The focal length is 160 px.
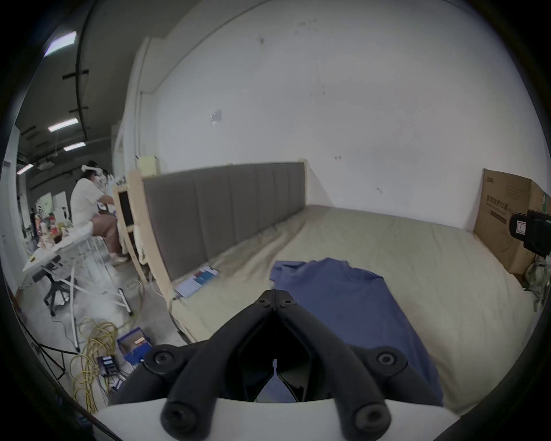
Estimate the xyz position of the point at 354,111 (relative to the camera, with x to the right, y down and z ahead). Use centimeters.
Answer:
(57.5, -80.5, 92.9)

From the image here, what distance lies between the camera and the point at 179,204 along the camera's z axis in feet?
1.499

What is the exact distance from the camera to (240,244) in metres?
0.712

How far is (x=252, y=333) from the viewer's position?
65 millimetres

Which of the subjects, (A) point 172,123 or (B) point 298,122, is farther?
(A) point 172,123

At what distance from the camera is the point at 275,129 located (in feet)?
4.321

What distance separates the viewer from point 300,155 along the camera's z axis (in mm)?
1281

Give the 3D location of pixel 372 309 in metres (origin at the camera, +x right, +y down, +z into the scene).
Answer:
(0.248, 0.228, 0.332)

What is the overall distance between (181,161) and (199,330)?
2.701m

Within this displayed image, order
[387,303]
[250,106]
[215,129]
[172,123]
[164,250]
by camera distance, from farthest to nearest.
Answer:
[172,123]
[215,129]
[250,106]
[164,250]
[387,303]

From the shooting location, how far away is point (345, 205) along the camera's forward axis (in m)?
1.209

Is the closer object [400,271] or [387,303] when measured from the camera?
[387,303]

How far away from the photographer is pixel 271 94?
1206mm

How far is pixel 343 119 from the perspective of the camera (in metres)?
0.995

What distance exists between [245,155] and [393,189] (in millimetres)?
1389

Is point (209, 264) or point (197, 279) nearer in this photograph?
point (197, 279)

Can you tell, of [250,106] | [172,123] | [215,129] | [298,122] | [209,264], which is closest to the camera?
[209,264]

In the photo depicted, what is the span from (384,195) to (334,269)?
2.859 feet

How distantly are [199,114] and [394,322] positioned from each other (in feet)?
8.612

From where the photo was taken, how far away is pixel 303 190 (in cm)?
123.7

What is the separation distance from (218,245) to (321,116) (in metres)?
1.178

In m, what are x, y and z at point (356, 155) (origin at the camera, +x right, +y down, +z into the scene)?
(0.593, -0.482, 1.044)

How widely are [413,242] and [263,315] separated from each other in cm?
87.6
